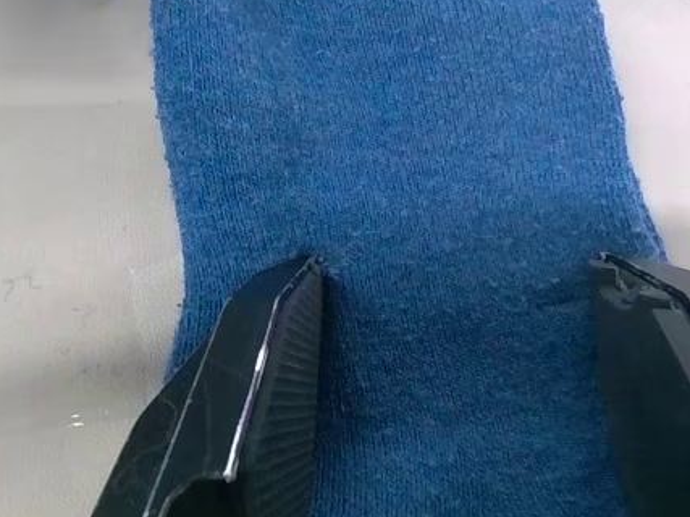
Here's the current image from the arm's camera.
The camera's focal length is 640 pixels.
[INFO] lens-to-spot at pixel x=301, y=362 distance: 8.2 cm
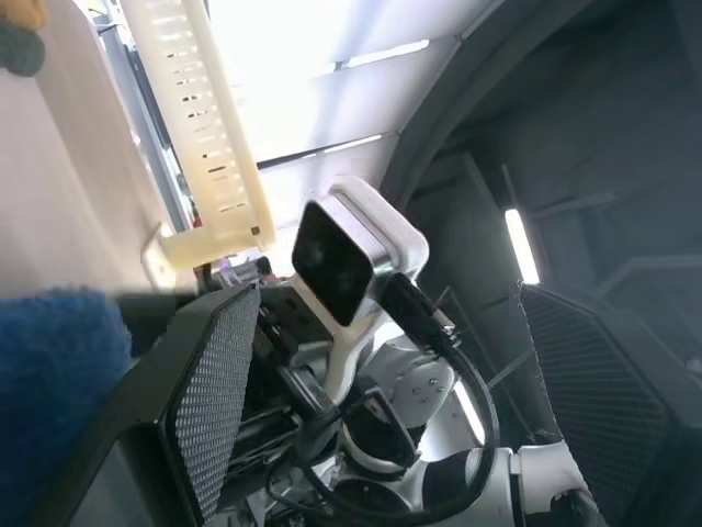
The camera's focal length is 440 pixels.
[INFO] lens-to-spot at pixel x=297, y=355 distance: 16.3 cm
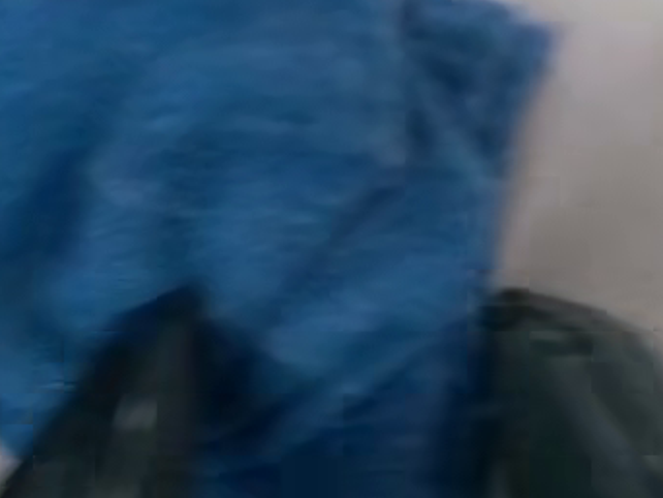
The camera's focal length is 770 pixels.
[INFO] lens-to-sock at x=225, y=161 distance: 8.8 cm
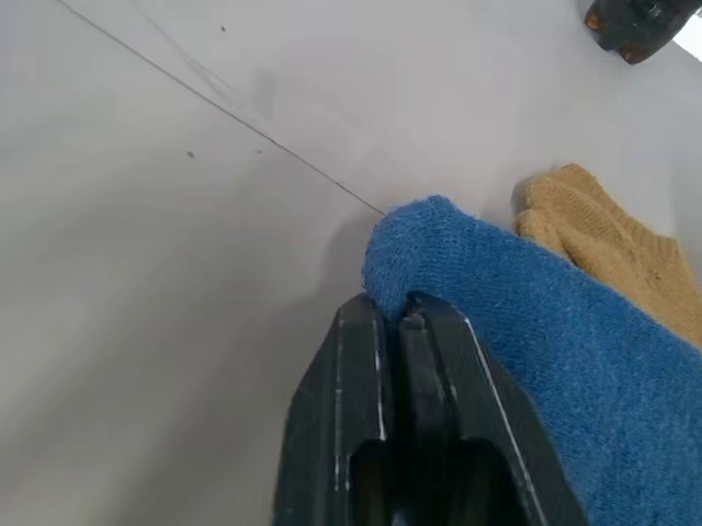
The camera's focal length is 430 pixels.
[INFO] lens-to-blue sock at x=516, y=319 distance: 10.3 cm
